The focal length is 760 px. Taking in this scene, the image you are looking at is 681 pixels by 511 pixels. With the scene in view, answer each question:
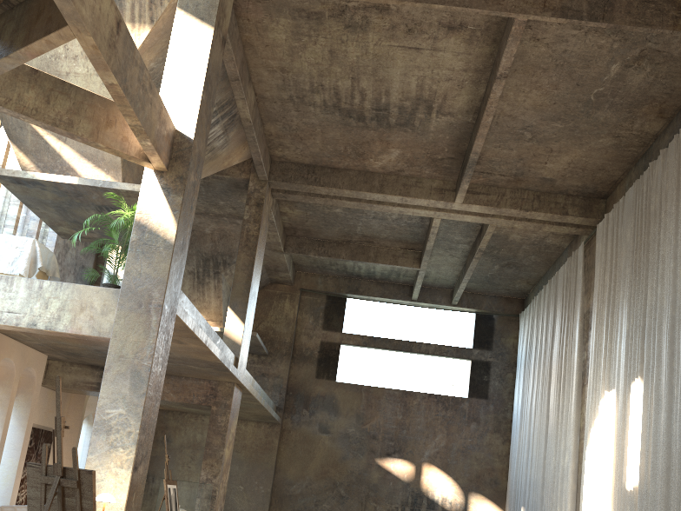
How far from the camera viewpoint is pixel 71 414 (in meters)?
19.2

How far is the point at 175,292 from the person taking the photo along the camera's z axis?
10.8 metres

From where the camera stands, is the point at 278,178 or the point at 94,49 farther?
the point at 278,178

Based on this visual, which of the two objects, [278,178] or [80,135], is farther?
[278,178]

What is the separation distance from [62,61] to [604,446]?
12.4 m

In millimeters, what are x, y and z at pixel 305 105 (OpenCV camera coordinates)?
(-721, -3065, 16165)

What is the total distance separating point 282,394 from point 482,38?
1612 centimetres

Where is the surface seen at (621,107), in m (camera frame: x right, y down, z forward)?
(5.28, -2.76, 14.58)

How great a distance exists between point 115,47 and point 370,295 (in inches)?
765

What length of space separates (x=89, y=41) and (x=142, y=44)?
5127 mm

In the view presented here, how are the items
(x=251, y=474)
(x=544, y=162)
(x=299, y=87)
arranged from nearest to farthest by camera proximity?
(x=299, y=87)
(x=544, y=162)
(x=251, y=474)

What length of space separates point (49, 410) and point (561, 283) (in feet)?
45.0

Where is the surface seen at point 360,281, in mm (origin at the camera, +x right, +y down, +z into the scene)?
(704, 935, 27459)

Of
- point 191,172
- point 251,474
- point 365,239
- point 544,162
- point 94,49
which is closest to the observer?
point 94,49

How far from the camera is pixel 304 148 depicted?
18.0 meters

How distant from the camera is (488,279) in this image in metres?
25.5

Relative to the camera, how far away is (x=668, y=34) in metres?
11.5

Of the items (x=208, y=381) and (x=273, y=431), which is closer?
(x=208, y=381)

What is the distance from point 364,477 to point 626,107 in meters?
15.8

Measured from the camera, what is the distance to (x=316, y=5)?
13.0 m

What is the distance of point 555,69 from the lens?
1375 cm

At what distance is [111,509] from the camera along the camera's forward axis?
30.9 ft

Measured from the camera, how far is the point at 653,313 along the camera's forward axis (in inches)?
534
